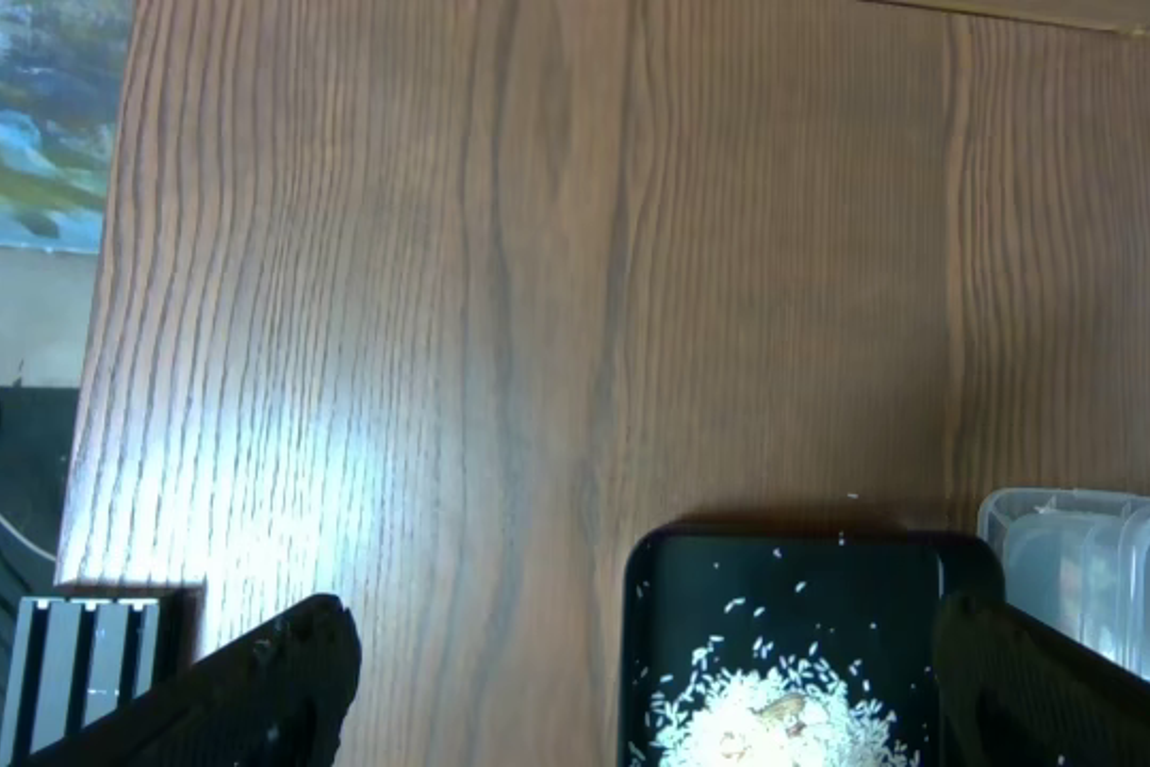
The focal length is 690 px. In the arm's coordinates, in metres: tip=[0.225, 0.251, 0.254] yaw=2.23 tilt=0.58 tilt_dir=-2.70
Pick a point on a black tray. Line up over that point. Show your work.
Black tray: pixel (878, 578)
Spot straight below the gripper: (564, 506)
Gap right in the image ~ 0.168 m
Gap up in the image ~ -0.038 m
Image right, in the arm's axes = (cos(yaw), sin(yaw)) = (cos(2.23), sin(2.23)) = (-0.612, 0.790)
Image up, in the arm's axes = (-sin(yaw), cos(yaw)) = (-0.790, -0.612)
Move = gap right * image right + gap up * image up = 0.168 * (-0.612, 0.790) + (-0.038) * (-0.790, -0.612) = (-0.073, 0.156) m
New position = tip + move = (0.225, 0.251) + (-0.073, 0.156) = (0.152, 0.407) m
Length of the move = sqrt((-0.073)**2 + 0.156**2) = 0.172 m
Already lined up (within 0.02 m)? 0.172 >= 0.02, so no
